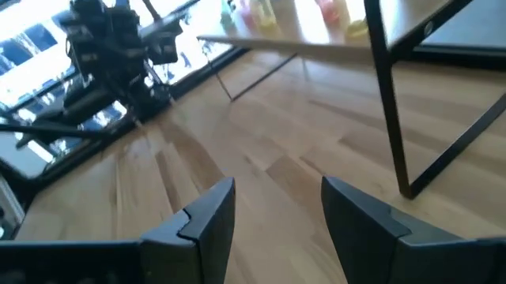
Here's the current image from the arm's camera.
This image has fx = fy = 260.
The arm's lateral step to align the jaws with the bottle located at [261, 20] is 7 mm left.
